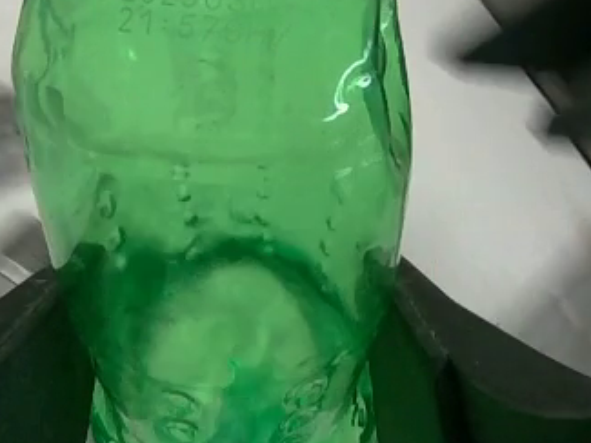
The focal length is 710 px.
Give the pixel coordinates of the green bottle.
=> (x=217, y=84)
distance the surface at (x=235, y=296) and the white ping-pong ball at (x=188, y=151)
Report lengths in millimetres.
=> I'd need a view that shows the white ping-pong ball, and this one doesn't.
